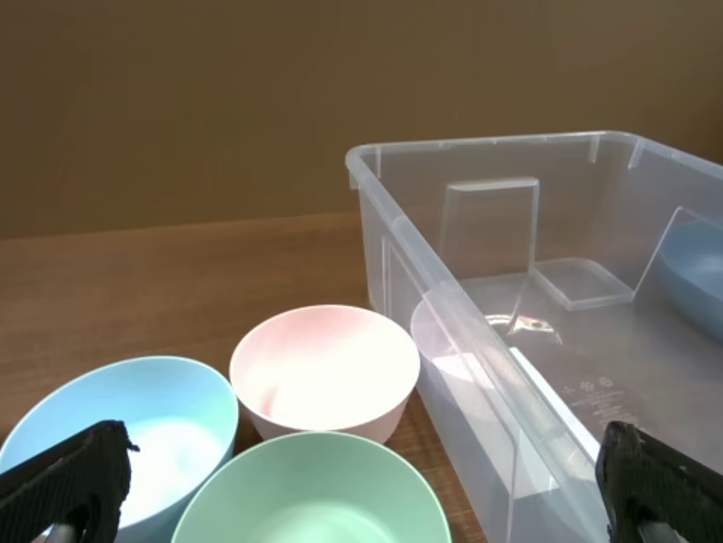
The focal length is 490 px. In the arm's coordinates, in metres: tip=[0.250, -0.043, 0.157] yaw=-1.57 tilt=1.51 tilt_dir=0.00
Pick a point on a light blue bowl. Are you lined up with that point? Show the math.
Light blue bowl: at (163, 392)
Where the gripper would land, going straight down: below the picture
Offset right in the picture ≈ -0.129 m
Offset up in the picture ≈ 0.168 m
Picture right, in the arm's axes = (cos(yaw), sin(yaw)) = (cos(-1.57), sin(-1.57)) = (0.001, -1.000)
Picture up, in the arm's axes = (-sin(yaw), cos(yaw)) = (1.000, 0.001)
Move = offset right × picture right + offset up × picture up = -0.129 × (0.001, -1.000) + 0.168 × (1.000, 0.001) = (0.168, 0.129) m
Goal = tip + move = (0.250, -0.043) + (0.168, 0.129) = (0.418, 0.086) m
Length of the move = √(0.168² + 0.129²) = 0.212 m
Lined up (within 0.02 m)? 0.212 ≥ 0.02, so no
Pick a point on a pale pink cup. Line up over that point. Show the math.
Pale pink cup: at (324, 368)
Where the gripper would land, going straight down: below the picture
Offset right in the picture ≈ -0.030 m
Offset up in the picture ≈ 0.211 m
Picture right, in the arm's axes = (cos(yaw), sin(yaw)) = (cos(-1.57), sin(-1.57)) = (0.001, -1.000)
Picture up, in the arm's axes = (-sin(yaw), cos(yaw)) = (1.000, 0.001)
Move = offset right × picture right + offset up × picture up = -0.030 × (0.001, -1.000) + 0.211 × (1.000, 0.001) = (0.211, 0.030) m
Goal = tip + move = (0.250, -0.043) + (0.211, 0.030) = (0.461, -0.013) m
Length of the move = √(0.211² + 0.030²) = 0.213 m
Lined up already (within 0.02 m)? 0.213 ≥ 0.02, so no
